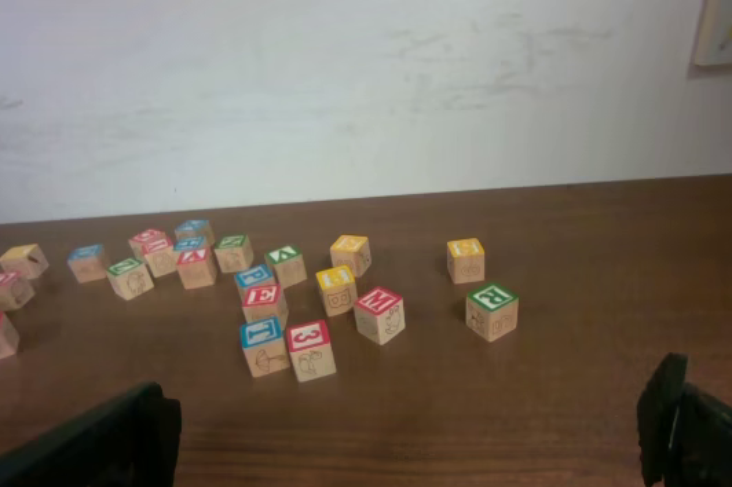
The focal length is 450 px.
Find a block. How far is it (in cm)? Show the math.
Position in the image: (493, 301)
Opposite edges: (467, 324), (517, 299)
Size in pixels = sqrt((517 - 467)^2 + (324 - 299)^2) = 56 px
Actual size ≈ 4.6 cm
Distance from the camera = focal length * actual size / size in pixels = 450 * 4.6 / 56 = 37.0 cm
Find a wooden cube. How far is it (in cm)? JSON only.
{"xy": [380, 317], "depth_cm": 35.1}
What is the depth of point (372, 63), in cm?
54.4
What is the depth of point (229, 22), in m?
0.530
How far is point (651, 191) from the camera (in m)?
0.565
